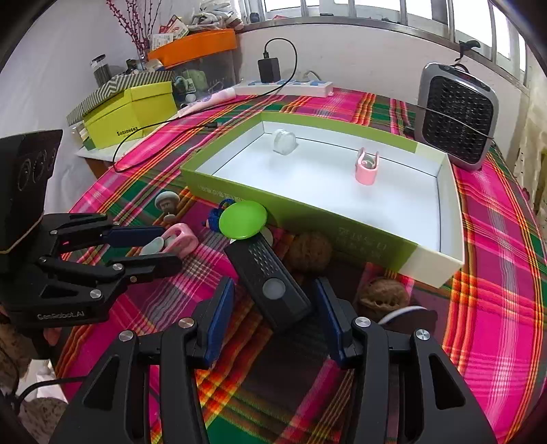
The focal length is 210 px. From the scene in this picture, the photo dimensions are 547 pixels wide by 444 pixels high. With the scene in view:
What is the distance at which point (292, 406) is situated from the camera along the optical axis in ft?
0.283

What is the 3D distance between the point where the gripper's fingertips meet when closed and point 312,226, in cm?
4.9

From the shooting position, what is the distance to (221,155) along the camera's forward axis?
0.224 metres

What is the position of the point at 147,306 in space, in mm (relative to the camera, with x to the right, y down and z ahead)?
(-97, 60, 135)

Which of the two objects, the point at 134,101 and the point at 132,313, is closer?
the point at 132,313

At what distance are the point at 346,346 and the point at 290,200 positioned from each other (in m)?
0.093

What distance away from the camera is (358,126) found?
20.1 cm

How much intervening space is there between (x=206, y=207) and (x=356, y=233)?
0.138m

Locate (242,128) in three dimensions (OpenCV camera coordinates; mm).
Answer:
(-36, -124, 235)

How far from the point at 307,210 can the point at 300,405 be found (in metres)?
0.120

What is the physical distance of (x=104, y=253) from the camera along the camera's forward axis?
177 millimetres

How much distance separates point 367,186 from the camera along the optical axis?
18.5cm

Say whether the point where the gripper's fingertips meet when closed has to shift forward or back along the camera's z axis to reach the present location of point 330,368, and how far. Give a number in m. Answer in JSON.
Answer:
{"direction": "back", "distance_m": 0.031}

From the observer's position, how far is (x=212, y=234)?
173 millimetres

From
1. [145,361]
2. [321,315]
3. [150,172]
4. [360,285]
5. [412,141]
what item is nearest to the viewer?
[145,361]

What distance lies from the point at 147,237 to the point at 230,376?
0.423 feet

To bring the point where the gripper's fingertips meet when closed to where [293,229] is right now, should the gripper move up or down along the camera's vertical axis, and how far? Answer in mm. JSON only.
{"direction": "up", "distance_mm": 37}

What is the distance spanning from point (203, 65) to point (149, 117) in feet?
0.754

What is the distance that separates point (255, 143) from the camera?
261 mm

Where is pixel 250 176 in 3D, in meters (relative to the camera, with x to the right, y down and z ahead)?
(-0.022, -0.055, 0.215)

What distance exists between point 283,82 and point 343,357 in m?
0.523

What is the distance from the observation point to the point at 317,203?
0.180 metres

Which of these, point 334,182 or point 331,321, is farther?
point 334,182

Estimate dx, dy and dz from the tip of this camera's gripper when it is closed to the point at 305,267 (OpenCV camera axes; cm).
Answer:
(2.0, -1.3, -0.2)

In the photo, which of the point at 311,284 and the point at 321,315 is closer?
the point at 321,315

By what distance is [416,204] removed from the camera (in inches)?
6.40

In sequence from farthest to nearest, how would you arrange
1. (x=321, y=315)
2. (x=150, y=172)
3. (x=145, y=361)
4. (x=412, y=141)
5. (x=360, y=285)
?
(x=150, y=172) → (x=412, y=141) → (x=360, y=285) → (x=321, y=315) → (x=145, y=361)
